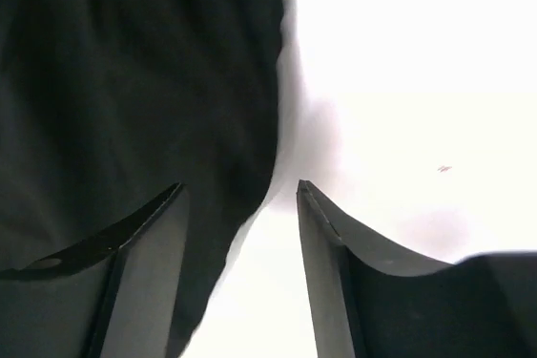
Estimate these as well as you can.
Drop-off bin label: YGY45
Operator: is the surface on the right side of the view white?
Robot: Yes, it's white.
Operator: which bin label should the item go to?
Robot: Bin YGY45.
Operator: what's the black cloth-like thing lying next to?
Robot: A bright white surface.
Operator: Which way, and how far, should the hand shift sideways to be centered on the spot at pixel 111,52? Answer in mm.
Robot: Maybe 66 mm left.
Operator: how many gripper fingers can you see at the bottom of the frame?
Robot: There are two gripper fingers.
